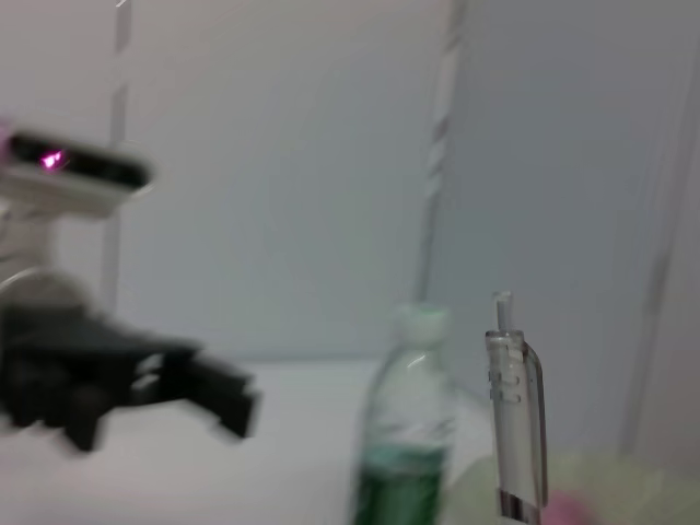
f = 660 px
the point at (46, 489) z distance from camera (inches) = 20.8
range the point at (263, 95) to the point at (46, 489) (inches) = 18.4
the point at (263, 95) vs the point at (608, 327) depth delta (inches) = 8.5
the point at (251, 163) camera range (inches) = 30.9
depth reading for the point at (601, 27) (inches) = 22.9
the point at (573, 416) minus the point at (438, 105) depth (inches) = -10.0
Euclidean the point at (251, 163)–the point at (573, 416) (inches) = 17.7
